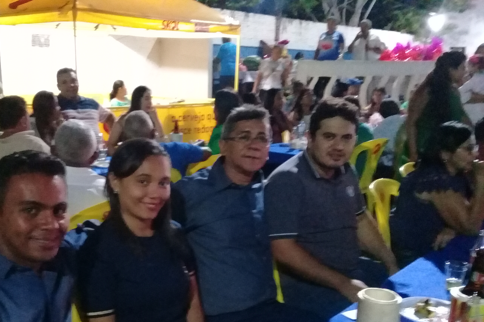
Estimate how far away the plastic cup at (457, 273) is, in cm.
181.4
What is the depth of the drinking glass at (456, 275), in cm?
181.4
